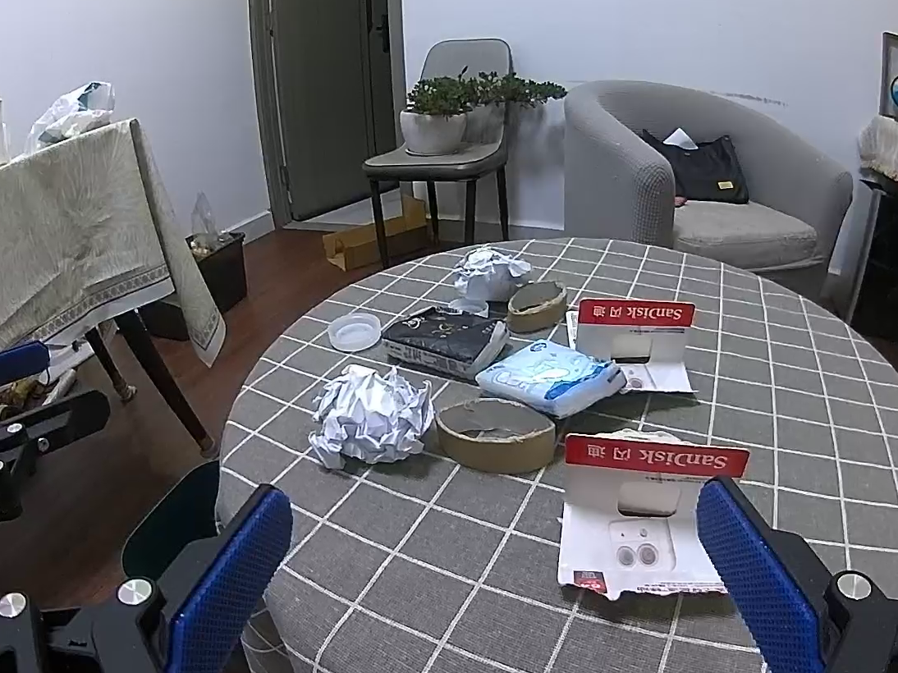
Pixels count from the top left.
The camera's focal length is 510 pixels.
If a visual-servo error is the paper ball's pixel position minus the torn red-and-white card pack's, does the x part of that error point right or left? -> left
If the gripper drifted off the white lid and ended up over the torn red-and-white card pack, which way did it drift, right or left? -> right
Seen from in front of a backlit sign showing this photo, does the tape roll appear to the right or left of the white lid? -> right
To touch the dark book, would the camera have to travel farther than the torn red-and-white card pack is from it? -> yes
